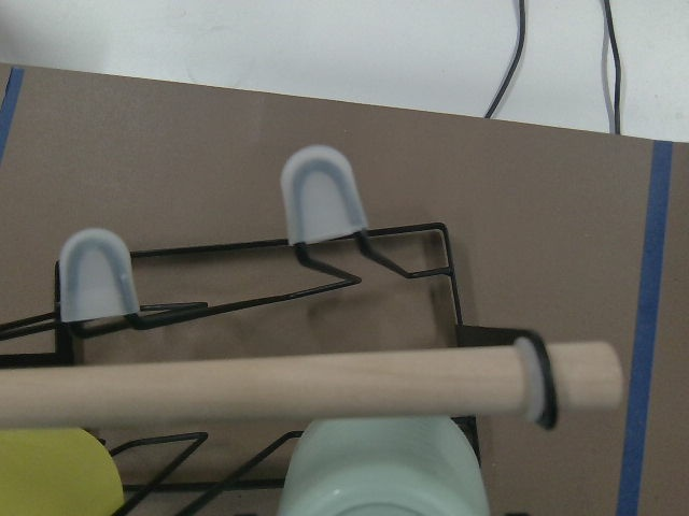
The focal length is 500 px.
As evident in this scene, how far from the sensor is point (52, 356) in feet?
0.934

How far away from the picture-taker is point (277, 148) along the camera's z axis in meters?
0.304

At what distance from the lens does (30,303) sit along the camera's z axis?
1.009ft

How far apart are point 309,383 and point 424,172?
8.26 inches

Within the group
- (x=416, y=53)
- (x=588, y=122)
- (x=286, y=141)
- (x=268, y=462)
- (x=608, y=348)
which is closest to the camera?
(x=608, y=348)

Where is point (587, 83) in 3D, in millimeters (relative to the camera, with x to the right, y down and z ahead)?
(189, -138, 388)

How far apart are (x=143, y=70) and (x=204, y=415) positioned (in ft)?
1.301

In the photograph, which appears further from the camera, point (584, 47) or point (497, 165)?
point (584, 47)

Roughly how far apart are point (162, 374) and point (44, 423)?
0.029 meters

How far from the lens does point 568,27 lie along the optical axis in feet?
1.309

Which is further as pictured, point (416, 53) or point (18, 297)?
point (416, 53)

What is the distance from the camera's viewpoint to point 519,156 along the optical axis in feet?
0.941

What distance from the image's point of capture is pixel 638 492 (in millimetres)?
258

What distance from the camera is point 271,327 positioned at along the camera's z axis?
28.8 cm

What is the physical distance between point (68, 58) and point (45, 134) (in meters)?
0.147

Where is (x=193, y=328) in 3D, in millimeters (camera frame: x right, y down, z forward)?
(-89, 40, 293)

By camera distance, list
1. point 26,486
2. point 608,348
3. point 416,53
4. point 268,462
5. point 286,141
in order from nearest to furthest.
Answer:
point 608,348
point 26,486
point 268,462
point 286,141
point 416,53

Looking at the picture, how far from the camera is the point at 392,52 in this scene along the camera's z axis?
1.340 ft

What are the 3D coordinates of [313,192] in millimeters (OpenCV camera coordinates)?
(-8, -18, 133)

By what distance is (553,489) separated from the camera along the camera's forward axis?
263mm

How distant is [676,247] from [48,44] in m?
0.502

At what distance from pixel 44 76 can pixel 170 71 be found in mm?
110
